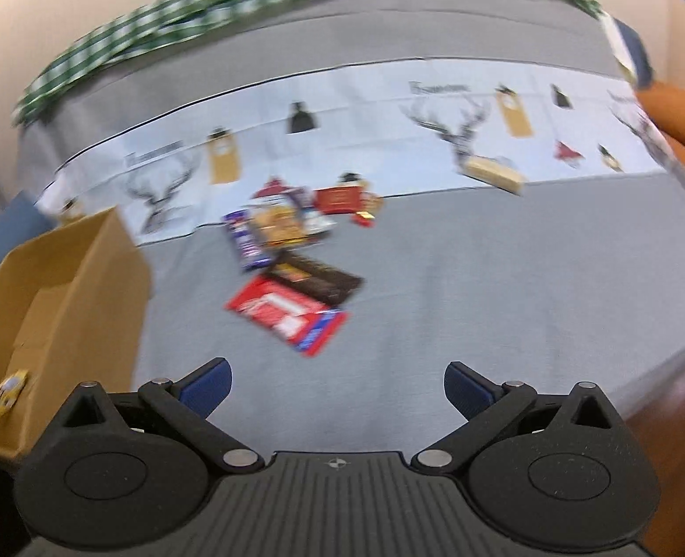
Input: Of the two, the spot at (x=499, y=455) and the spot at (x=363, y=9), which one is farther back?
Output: spot at (x=363, y=9)
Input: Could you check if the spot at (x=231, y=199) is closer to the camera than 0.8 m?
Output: Yes.
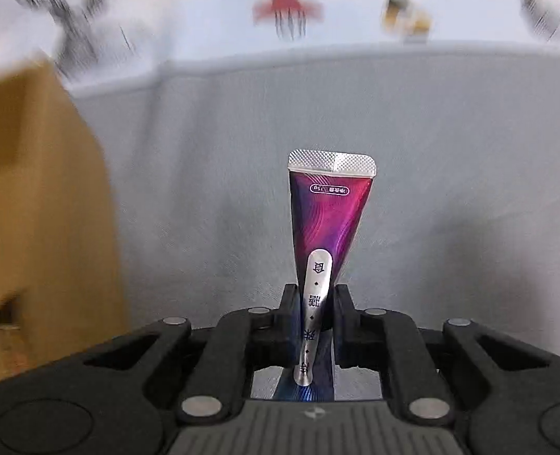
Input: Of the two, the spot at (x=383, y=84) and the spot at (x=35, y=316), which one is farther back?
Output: spot at (x=383, y=84)
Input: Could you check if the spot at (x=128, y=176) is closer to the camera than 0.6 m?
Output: Yes.
